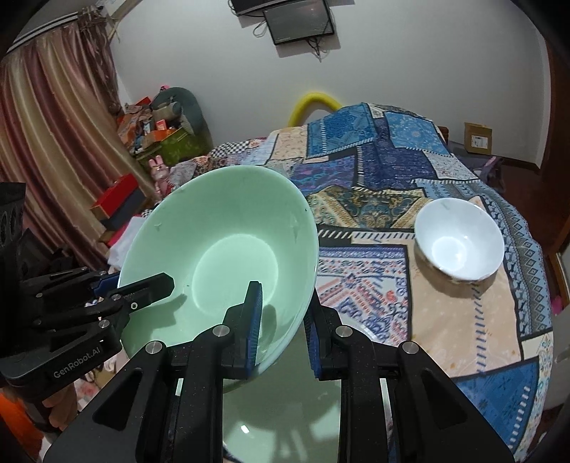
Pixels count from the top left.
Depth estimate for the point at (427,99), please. about 1024mm
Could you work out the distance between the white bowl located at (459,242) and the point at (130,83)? about 2504mm
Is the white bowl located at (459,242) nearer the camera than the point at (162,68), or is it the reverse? the white bowl located at (459,242)
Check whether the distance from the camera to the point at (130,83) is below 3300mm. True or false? true
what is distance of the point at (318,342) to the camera about 75mm
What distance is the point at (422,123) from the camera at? about 565mm
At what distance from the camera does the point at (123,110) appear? about 1471mm
